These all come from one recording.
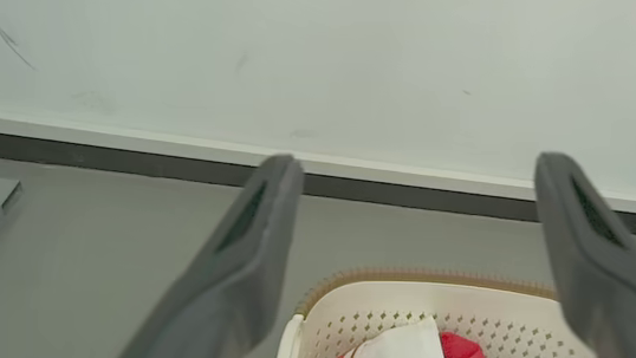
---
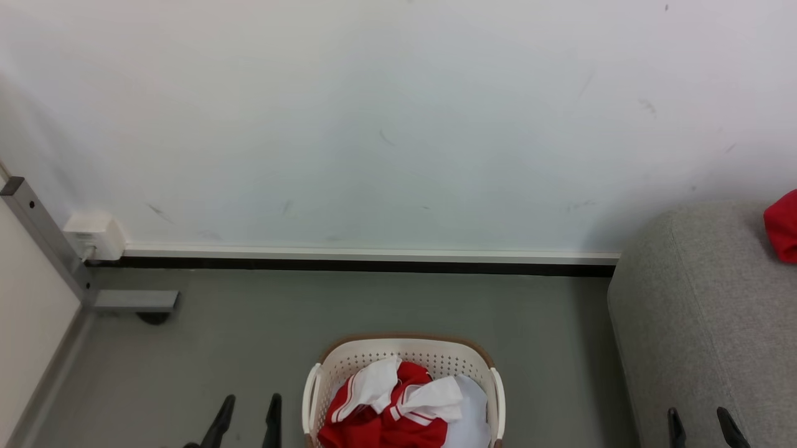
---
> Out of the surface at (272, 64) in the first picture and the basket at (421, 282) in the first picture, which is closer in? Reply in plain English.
Comparing the surface at (272, 64) in the first picture with the basket at (421, 282) in the first picture, the nearer to the camera is the basket at (421, 282) in the first picture.
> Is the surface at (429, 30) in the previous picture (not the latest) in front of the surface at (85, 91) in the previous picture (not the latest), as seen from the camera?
yes
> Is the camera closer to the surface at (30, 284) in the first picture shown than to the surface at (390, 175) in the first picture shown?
yes
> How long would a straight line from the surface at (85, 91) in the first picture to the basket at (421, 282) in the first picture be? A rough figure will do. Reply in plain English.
Measured point to point, the surface at (85, 91) in the first picture and the basket at (421, 282) in the first picture are 19 inches apart.
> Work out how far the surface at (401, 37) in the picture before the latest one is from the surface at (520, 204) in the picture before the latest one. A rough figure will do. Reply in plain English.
The surface at (401, 37) in the picture before the latest one and the surface at (520, 204) in the picture before the latest one are 12 inches apart.
